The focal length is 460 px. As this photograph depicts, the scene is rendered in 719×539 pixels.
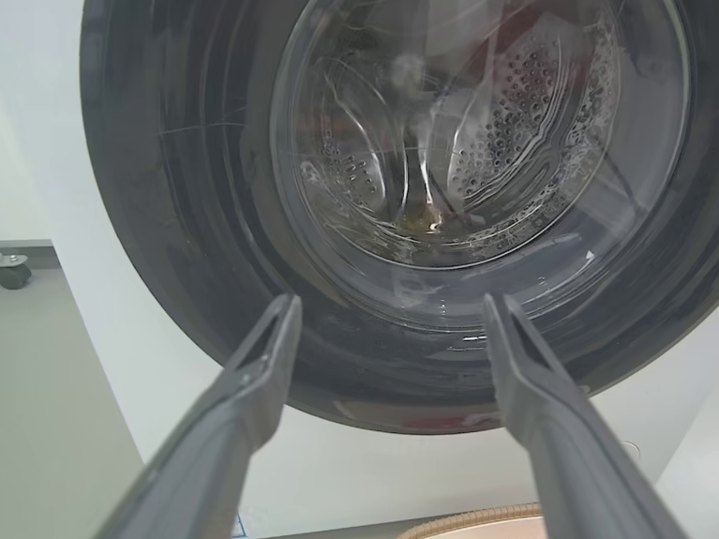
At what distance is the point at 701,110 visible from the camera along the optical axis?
1.062 ft

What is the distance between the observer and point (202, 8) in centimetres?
26.5

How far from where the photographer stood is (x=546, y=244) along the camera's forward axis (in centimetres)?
40.7

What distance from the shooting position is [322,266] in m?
0.381

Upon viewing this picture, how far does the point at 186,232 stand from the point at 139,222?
30 millimetres

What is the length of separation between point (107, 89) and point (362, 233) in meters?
0.204

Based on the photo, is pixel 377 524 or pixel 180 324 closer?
pixel 180 324

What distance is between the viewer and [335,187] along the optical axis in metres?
0.373

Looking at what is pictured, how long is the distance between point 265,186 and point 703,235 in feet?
1.154

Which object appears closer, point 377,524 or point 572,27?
point 572,27

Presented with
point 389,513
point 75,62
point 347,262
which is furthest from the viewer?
point 389,513

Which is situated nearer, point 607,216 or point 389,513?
point 607,216

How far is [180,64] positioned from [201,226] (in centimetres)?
10.5

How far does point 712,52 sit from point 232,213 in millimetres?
354

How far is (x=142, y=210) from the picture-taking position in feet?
1.050

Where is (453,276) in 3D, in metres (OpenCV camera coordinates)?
(0.086, 0.006, 0.415)

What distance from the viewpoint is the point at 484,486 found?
0.563 metres

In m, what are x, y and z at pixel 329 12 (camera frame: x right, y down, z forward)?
(-0.019, -0.163, 0.299)

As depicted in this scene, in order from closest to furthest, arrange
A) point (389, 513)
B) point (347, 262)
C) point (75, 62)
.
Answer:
point (75, 62), point (347, 262), point (389, 513)

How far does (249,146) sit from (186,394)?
0.254 meters

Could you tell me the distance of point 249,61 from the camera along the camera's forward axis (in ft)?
0.956

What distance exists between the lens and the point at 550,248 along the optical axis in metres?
0.405

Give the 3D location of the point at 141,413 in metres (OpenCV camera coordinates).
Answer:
(-0.216, 0.144, 0.458)
